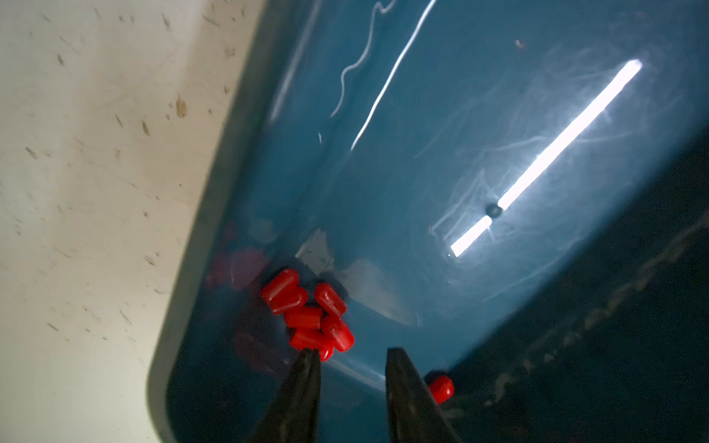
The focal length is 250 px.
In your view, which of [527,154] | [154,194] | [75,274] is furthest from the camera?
[75,274]

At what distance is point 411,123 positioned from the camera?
3.83 inches

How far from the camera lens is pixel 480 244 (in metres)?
0.112

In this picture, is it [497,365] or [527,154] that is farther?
[497,365]

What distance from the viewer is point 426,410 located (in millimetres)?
65

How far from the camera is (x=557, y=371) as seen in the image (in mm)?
123

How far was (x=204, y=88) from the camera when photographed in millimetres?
100

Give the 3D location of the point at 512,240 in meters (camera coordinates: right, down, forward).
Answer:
(0.071, 0.009, 0.110)

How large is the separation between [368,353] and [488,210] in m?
0.095

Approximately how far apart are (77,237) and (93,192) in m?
0.031

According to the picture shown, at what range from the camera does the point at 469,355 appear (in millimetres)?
134

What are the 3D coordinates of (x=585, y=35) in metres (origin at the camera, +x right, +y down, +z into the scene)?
(0.078, -0.058, 0.083)

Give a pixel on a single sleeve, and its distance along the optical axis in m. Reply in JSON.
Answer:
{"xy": [441, 388], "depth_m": 0.136}

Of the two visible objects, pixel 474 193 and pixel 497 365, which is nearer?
pixel 474 193

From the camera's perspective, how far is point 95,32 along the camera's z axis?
0.096 m

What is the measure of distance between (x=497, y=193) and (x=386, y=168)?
0.048 meters

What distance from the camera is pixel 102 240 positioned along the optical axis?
0.425ft

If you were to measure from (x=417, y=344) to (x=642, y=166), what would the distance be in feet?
0.391
